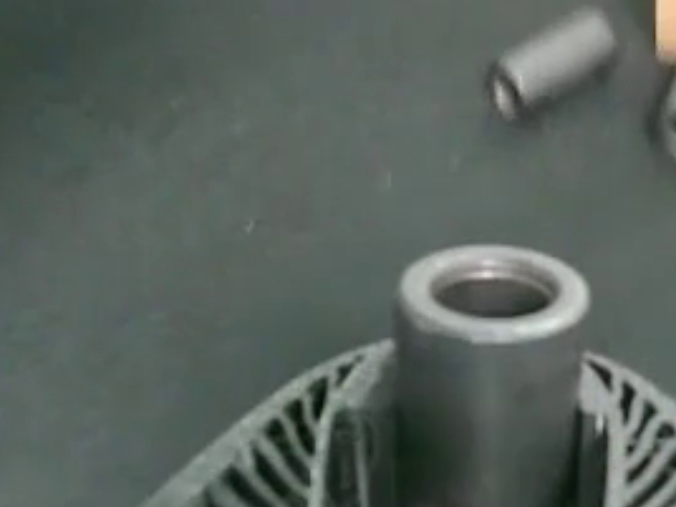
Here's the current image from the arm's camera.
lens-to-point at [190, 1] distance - 37.7 cm
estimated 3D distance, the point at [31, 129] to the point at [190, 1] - 7.1 cm
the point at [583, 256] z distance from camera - 27.6 cm
